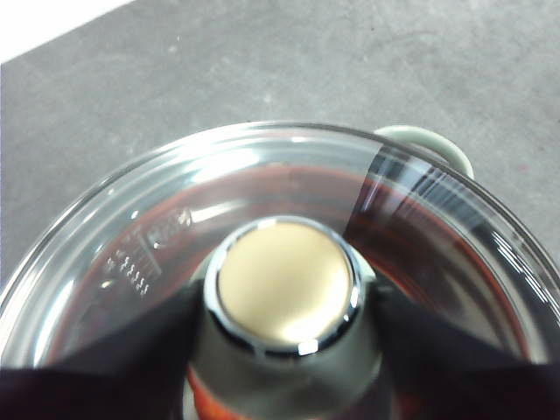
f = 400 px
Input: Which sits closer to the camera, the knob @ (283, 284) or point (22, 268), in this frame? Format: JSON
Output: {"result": "knob @ (283, 284)"}
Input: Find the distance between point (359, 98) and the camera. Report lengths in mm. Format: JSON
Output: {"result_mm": 437}
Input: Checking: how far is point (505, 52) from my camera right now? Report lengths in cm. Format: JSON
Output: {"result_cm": 47.7}
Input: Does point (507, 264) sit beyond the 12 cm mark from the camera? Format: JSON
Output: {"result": true}
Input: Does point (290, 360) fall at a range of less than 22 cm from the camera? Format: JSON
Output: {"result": true}
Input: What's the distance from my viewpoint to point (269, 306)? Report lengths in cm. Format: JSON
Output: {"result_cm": 11.3}
